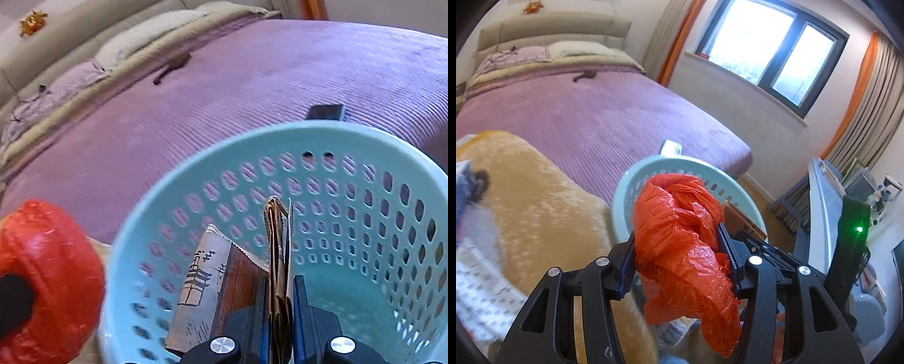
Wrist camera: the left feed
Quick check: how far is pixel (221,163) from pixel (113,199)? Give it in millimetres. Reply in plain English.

The distance from pixel (221,163) to pixel (113,199) is 474 millimetres.

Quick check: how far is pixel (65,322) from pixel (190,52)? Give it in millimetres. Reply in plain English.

The distance from pixel (65,322) to pixel (190,52) is 1588 millimetres.

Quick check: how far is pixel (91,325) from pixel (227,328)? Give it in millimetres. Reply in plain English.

The distance from pixel (91,325) to pixel (227,328) is 78 millimetres.

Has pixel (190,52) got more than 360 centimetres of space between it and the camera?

No

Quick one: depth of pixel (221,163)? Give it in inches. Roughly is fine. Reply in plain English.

Pixel (221,163) sits 10 inches from the camera.

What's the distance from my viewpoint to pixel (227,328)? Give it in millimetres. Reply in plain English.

Looking through the camera, pixel (227,328) is about 83 millimetres away.

